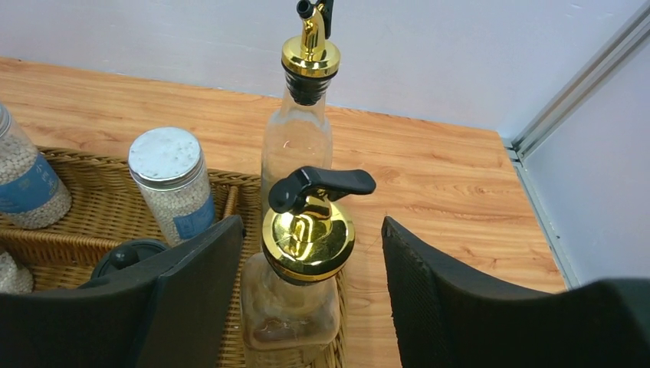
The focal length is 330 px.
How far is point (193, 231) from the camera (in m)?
0.328
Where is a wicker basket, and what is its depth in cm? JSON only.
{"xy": [60, 251], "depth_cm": 32.2}
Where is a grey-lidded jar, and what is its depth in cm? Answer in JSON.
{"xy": [168, 166], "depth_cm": 26.2}
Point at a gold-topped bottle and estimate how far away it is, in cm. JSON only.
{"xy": [305, 307], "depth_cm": 16.5}
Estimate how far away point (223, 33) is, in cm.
47.8
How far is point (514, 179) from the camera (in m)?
0.566
